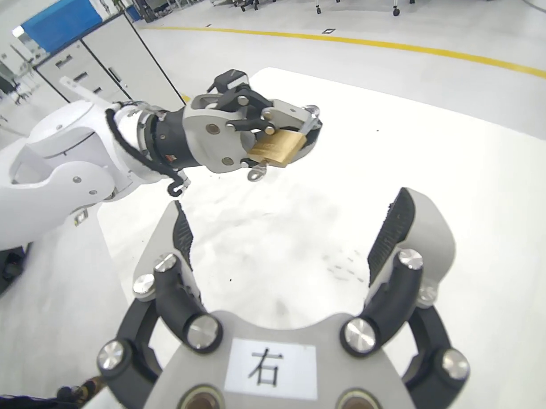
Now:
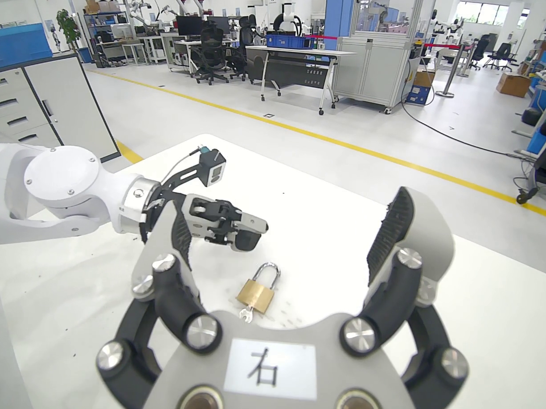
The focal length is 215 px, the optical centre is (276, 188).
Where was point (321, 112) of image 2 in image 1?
[396, 12]
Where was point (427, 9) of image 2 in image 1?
out of view
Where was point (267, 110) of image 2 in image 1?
[326, 25]
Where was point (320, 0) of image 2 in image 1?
out of view
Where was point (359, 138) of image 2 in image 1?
[454, 39]
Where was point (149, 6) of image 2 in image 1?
out of view
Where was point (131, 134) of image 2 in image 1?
[190, 85]
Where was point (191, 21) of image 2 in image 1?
out of view
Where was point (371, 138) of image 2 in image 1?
[472, 37]
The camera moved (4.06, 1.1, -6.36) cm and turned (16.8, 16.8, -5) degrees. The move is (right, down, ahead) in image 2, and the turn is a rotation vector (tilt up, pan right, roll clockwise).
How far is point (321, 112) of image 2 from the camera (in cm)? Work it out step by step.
In image 1: (396, 12)
Lens distortion: too large to triangulate
Depth by eye ≈ 301.4 cm
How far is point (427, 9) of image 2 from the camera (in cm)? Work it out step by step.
In image 1: out of view, so can't triangulate
Depth by eye ≈ 246.7 cm
